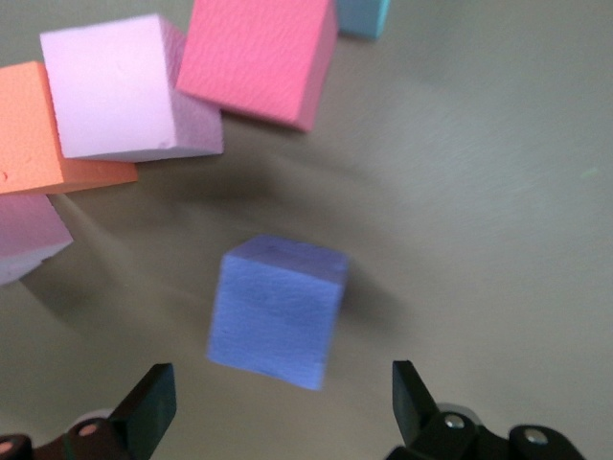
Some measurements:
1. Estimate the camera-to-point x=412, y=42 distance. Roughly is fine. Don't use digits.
eight inches
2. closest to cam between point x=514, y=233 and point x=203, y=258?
point x=514, y=233
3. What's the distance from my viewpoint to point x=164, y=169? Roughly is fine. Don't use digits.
nine inches
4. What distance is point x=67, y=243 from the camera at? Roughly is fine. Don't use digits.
ten inches
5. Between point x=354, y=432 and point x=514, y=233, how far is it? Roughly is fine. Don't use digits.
six inches
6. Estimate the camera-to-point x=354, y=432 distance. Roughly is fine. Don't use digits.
ten inches
